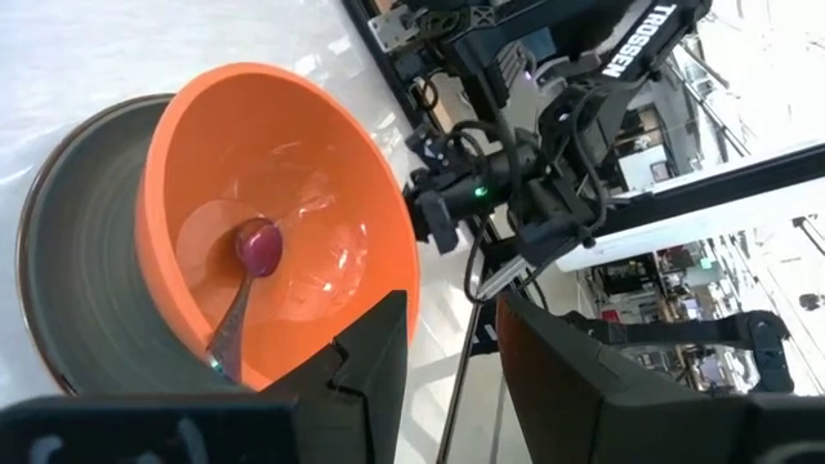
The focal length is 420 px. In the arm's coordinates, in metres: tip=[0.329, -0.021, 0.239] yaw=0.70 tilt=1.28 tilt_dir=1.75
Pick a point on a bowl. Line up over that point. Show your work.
Bowl: at (285, 221)
Where the gripper would land: (50, 418)
Gap right in the image ≈ 0.078 m
Gap up in the image ≈ 0.161 m
Image right, in the arm's axes = (cos(yaw), sin(yaw)) = (cos(0.70), sin(0.70)) = (0.765, 0.644)
Image up, in the arm's axes = (-sin(yaw), cos(yaw)) = (-0.644, 0.765)
Move = gap right × image right + gap up × image up = 0.078 × (0.765, 0.644) + 0.161 × (-0.644, 0.765) = (-0.044, 0.173) m
Target = tip + move = (0.329, -0.021) + (-0.044, 0.173) = (0.285, 0.152) m
Length of the move = √((-0.044)² + 0.173²) = 0.179 m
Already lined up (within 0.02 m)? 0.179 ≥ 0.02, so no
